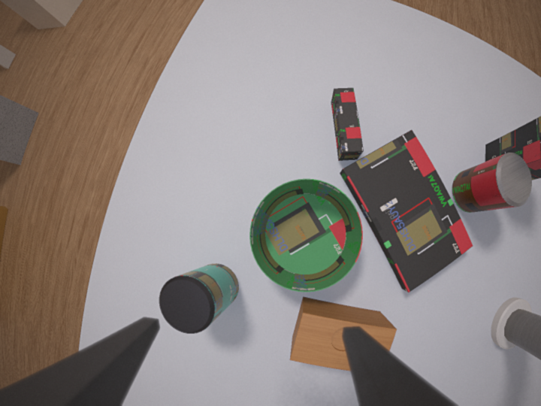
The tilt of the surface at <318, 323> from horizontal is 0 degrees.
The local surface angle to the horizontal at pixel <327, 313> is 90 degrees.
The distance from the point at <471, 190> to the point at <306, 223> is 23.5 centimetres.
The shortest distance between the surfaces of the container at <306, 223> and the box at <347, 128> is 5.2 centimetres.
